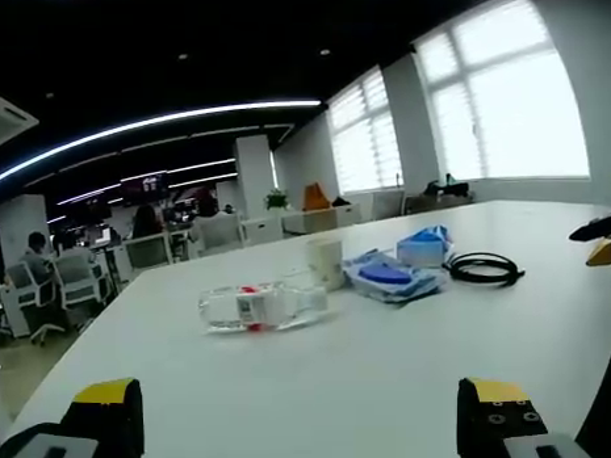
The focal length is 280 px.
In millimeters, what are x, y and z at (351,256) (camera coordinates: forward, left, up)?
(707, -117, -70)

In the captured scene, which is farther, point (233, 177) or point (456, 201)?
point (233, 177)

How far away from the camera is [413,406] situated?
0.561 ft

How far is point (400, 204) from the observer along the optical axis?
9.235 feet

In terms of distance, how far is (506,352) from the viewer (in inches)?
7.75

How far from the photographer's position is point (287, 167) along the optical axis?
6.00 metres

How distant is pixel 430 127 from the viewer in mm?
2848

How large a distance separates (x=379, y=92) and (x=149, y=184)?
13.458ft

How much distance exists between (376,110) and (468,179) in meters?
1.79

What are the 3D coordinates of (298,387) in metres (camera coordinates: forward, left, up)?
(0.223, 0.006, -0.143)

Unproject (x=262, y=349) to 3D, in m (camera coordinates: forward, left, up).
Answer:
(0.305, 0.052, -0.142)

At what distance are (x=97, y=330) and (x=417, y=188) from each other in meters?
3.40

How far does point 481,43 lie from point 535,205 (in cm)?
198.2

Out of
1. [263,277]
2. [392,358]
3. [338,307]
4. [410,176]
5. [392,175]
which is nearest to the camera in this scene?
[392,358]

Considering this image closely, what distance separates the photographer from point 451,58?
7.651 feet

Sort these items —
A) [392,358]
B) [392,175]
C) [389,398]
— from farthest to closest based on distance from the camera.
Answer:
[392,175] → [392,358] → [389,398]

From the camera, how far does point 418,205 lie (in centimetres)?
267.3

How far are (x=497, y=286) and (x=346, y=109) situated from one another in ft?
14.97

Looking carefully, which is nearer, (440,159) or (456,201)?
(456,201)

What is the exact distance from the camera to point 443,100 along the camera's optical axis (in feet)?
8.59

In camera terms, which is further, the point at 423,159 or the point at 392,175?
the point at 392,175

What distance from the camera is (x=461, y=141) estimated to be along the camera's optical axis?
253.1cm

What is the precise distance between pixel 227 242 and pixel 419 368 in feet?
8.91
